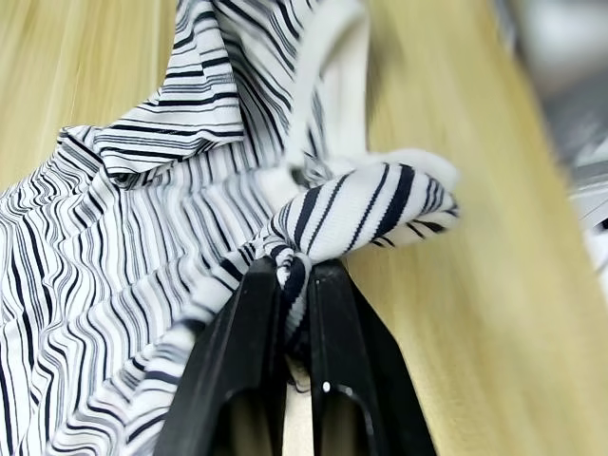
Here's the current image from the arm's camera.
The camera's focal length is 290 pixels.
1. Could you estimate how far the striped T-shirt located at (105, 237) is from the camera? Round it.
21 cm
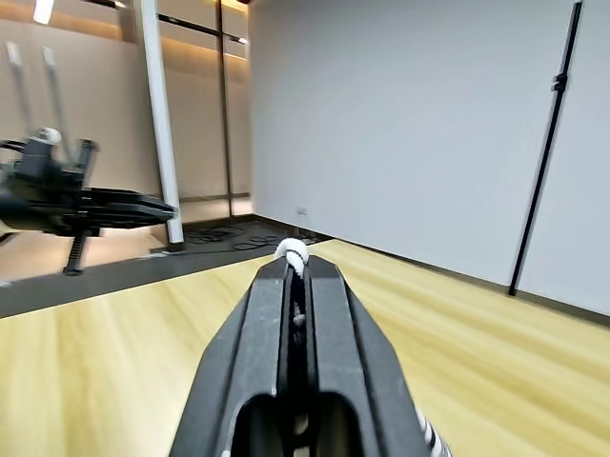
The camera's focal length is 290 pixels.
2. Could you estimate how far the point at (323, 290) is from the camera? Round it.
7 cm
